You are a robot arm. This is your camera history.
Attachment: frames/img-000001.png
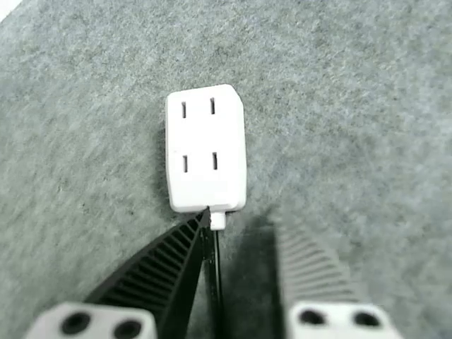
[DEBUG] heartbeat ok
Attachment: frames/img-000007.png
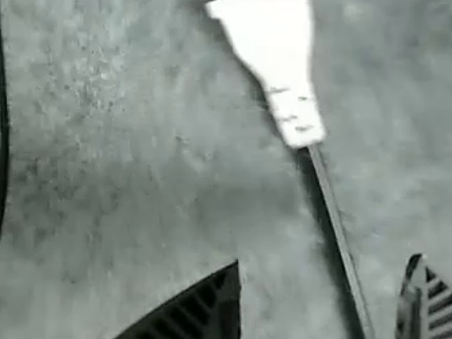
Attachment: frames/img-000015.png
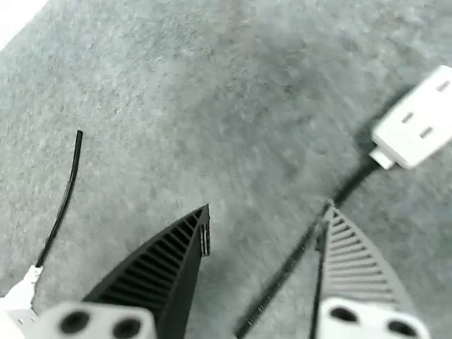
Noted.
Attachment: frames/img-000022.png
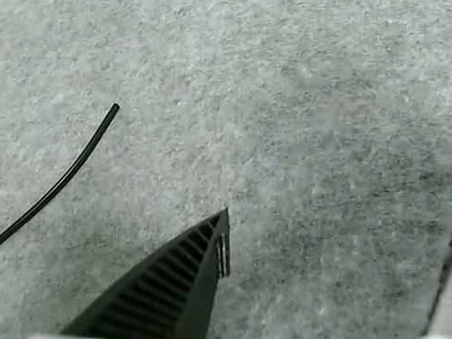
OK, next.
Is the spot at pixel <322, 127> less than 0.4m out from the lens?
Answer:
Yes
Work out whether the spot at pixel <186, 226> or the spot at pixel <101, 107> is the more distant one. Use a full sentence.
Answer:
Of the spot at pixel <186, 226> and the spot at pixel <101, 107>, the one farther from the camera is the spot at pixel <101, 107>.
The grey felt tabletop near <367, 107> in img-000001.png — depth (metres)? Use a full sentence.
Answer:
From the lens, the grey felt tabletop near <367, 107> in img-000001.png is about 0.129m away.
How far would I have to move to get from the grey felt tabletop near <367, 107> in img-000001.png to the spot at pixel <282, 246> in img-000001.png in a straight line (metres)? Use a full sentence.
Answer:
The distance from the grey felt tabletop near <367, 107> in img-000001.png to the spot at pixel <282, 246> in img-000001.png is 0.070m.
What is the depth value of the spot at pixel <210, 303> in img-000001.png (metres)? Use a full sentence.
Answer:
The spot at pixel <210, 303> in img-000001.png is at a depth of 0.124m.
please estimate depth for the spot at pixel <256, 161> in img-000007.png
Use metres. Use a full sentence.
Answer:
The distance between the lens and the spot at pixel <256, 161> in img-000007.png is 0.157m.
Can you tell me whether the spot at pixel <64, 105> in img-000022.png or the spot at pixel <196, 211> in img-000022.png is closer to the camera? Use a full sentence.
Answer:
In the depth comparison of the spot at pixel <64, 105> in img-000022.png and the spot at pixel <196, 211> in img-000022.png, the closer one is the spot at pixel <196, 211> in img-000022.png.
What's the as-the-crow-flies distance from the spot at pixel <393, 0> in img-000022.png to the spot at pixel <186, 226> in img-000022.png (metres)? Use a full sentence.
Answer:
From the spot at pixel <393, 0> in img-000022.png to the spot at pixel <186, 226> in img-000022.png it is 0.186m.
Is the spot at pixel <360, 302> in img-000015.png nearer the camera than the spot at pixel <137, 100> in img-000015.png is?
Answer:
Yes
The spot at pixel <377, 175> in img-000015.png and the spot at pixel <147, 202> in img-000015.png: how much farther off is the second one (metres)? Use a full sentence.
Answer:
The offset in depth of the spot at pixel <147, 202> in img-000015.png relative to the spot at pixel <377, 175> in img-000015.png is 0.066m.
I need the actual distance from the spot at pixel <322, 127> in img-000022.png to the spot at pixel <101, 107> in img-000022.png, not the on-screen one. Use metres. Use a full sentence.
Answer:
The straight-line distance between the spot at pixel <322, 127> in img-000022.png and the spot at pixel <101, 107> in img-000022.png is 0.152m.
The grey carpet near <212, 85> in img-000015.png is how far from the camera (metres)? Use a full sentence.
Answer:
Looking through the camera, the grey carpet near <212, 85> in img-000015.png is about 0.245m away.
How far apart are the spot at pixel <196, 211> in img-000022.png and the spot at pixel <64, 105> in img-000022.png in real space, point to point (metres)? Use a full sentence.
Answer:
The distance separating the spot at pixel <196, 211> in img-000022.png and the spot at pixel <64, 105> in img-000022.png is roughly 0.139m.
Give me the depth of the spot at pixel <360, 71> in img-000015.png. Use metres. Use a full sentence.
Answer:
From where the picture was taken, the spot at pixel <360, 71> in img-000015.png is about 0.197m away.
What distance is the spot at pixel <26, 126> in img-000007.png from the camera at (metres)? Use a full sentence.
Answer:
The estimated depth of the spot at pixel <26, 126> in img-000007.png from the camera is 0.169m.
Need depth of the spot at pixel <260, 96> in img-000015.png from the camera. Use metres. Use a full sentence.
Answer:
Measured from the camera, the spot at pixel <260, 96> in img-000015.png is 0.225m away.
